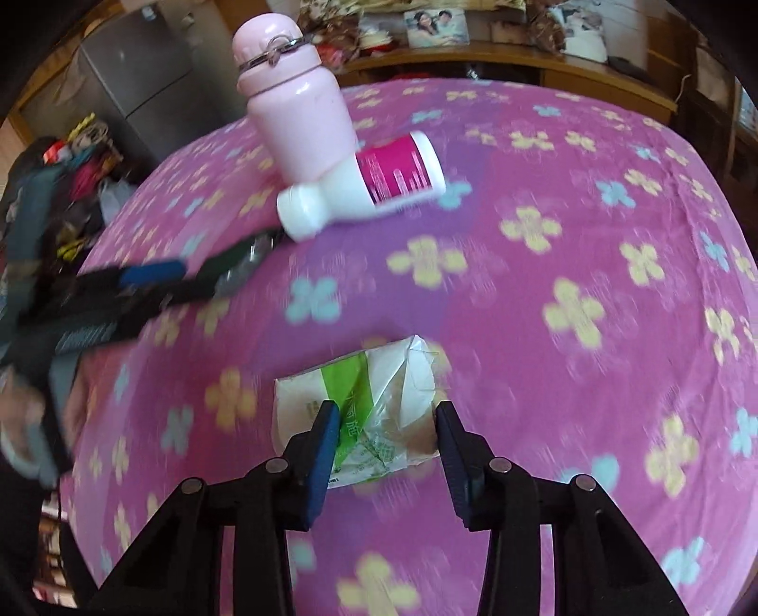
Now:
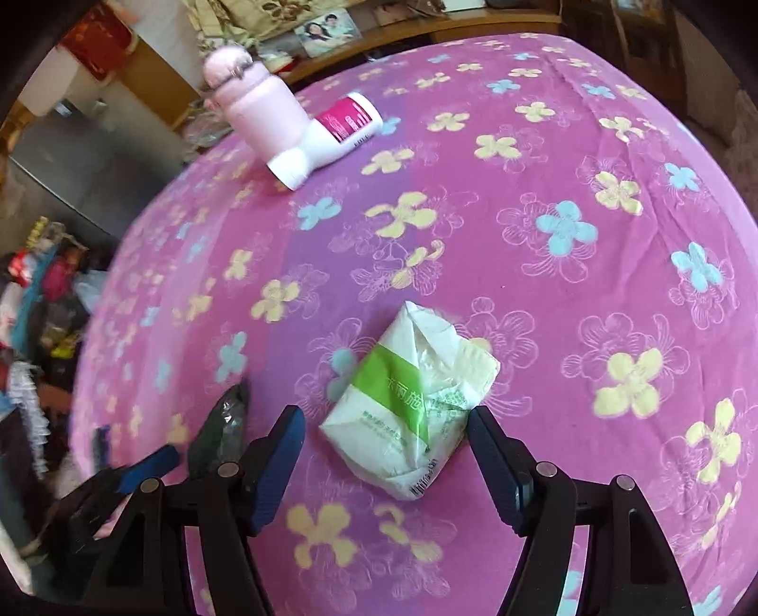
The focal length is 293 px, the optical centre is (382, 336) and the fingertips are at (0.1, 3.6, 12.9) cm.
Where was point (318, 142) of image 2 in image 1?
[346, 193]
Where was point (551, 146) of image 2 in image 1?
[641, 343]
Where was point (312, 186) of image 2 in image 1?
[323, 248]
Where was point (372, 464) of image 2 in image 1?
out of view
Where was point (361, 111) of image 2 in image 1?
[419, 167]
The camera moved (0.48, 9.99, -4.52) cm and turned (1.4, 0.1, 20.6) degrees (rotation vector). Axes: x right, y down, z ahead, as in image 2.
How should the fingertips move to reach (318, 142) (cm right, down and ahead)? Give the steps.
In image 1: (346, 193)
Lens distortion: too large to triangulate
Estimated depth ~ 21.2 cm
Right of the camera ~ -5.6 cm
Down from the camera ~ -17.1 cm
Offset = (right, down, depth) - fingertips = (-5.6, -17.1, 21.2) - (0.1, 3.6, 12.9) = (-5.7, -20.7, 8.3) cm
Between the fingers? no
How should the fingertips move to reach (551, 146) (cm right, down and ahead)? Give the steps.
In image 1: (641, 343)
Lens distortion: too large to triangulate
Estimated depth ~ 15.6 cm
Right of the camera ~ 12.6 cm
Down from the camera ~ -14.2 cm
Offset = (right, down, depth) - fingertips = (12.6, -14.2, 15.6) - (0.1, 3.6, 12.9) = (12.5, -17.8, 2.7) cm
Between the fingers? no
